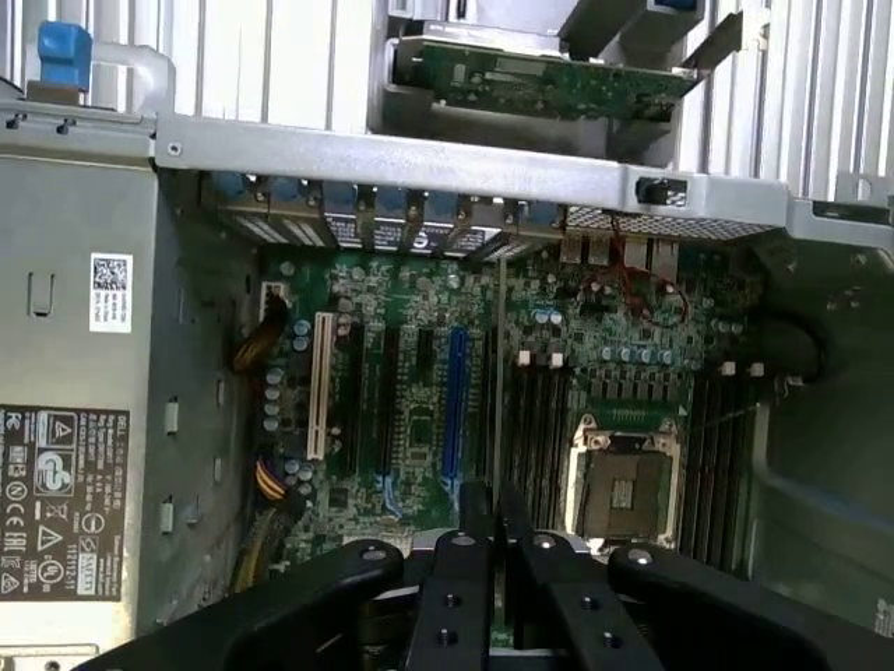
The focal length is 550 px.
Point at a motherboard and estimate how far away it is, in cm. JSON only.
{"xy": [423, 376], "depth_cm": 33.9}
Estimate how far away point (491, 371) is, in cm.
34.3
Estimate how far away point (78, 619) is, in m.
0.181
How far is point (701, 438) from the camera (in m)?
0.362
